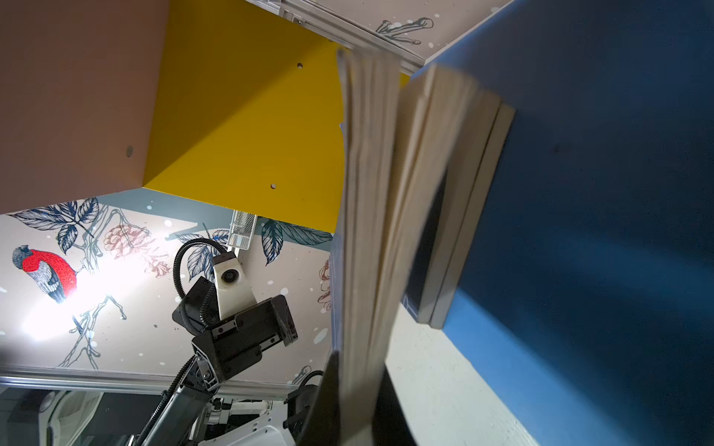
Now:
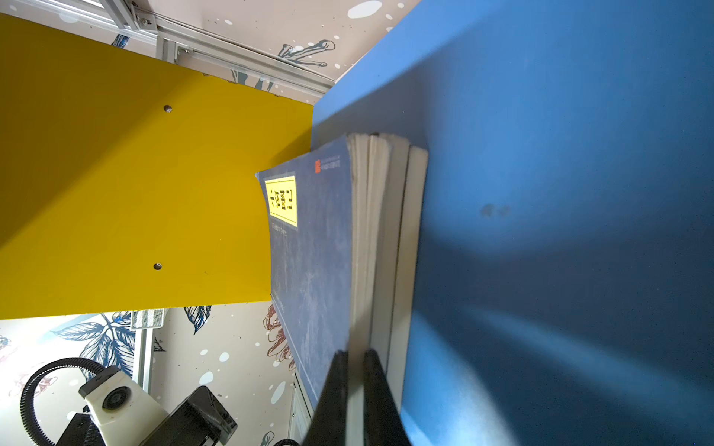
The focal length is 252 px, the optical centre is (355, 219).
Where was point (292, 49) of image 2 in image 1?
[391, 25]
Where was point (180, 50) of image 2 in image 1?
[295, 21]
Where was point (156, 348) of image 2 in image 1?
hidden
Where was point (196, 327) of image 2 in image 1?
[268, 260]
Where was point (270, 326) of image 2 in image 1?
[324, 277]
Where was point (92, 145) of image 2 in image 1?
[248, 87]
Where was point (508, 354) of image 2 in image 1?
[548, 247]
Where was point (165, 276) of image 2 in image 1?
[276, 195]
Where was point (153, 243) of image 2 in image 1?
[273, 168]
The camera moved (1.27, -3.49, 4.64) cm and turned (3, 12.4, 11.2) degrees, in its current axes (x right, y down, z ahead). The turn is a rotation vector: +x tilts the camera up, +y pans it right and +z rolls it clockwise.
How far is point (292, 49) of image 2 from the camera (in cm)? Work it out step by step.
In image 1: (391, 25)
Lens distortion: small, but non-square pixels can throw off triangulation
Estimated depth ≈ 54.5 cm
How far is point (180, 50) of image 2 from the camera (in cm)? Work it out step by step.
In image 1: (295, 21)
Lens distortion: small, but non-square pixels can throw off triangulation
Estimated depth ≈ 52.6 cm
